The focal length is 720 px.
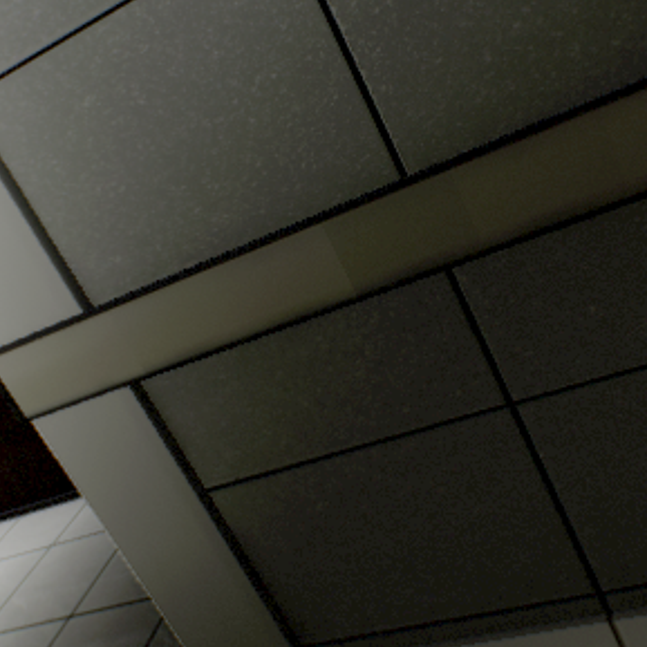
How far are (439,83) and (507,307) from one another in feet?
1.40

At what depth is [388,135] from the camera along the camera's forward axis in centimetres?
122

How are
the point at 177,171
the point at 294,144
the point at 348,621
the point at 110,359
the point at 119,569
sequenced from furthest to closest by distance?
the point at 119,569
the point at 348,621
the point at 110,359
the point at 177,171
the point at 294,144

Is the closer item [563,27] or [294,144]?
[563,27]

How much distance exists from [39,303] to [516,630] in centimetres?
126

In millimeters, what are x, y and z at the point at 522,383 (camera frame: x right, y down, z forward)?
(385, 110, 1372)

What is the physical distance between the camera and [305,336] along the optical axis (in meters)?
1.45

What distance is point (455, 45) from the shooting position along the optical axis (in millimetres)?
1121

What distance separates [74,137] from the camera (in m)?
1.38

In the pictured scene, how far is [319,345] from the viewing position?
4.75 ft

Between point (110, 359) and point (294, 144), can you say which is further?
point (110, 359)

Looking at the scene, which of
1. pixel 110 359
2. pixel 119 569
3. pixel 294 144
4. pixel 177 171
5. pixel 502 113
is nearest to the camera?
pixel 502 113

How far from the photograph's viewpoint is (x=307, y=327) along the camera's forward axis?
144cm

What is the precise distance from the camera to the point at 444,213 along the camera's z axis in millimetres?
1202

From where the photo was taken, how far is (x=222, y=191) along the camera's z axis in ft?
4.42

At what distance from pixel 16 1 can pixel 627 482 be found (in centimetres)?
147

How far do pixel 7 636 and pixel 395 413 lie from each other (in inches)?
87.9

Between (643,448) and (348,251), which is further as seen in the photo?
(643,448)

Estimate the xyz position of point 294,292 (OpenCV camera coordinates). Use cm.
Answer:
(-5, -6, 135)

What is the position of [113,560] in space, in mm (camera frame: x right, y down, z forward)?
(-844, 943, 3070)

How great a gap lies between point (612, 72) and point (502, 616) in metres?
1.19

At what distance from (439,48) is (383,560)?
111 centimetres

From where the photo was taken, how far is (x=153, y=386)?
160 cm
